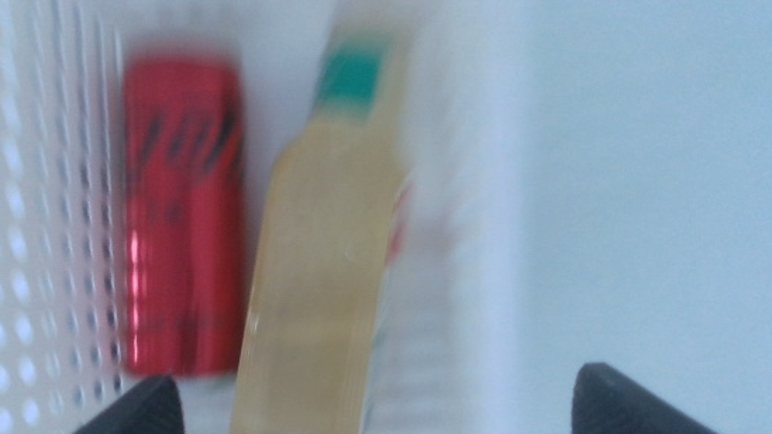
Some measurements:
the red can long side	12.8 cm.
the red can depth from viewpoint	25.2 cm.
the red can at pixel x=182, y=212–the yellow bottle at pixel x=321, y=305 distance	7.0 cm.
